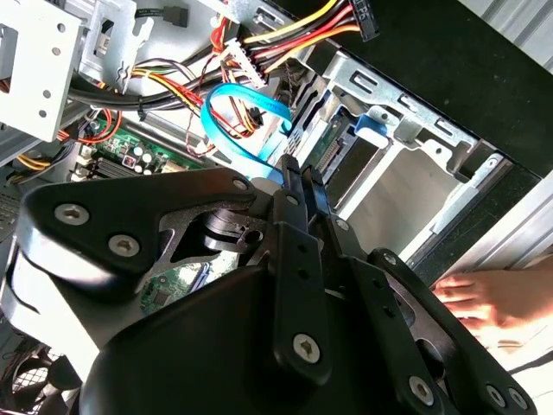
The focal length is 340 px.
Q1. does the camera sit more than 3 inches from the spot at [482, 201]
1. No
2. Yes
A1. 2

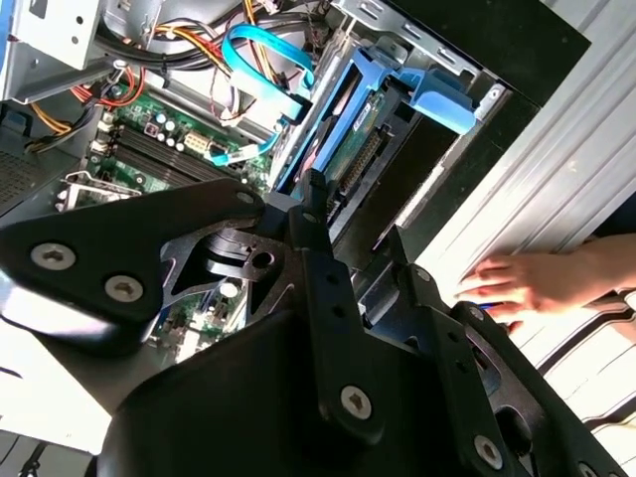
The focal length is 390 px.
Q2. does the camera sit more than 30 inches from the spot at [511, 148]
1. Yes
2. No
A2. 2

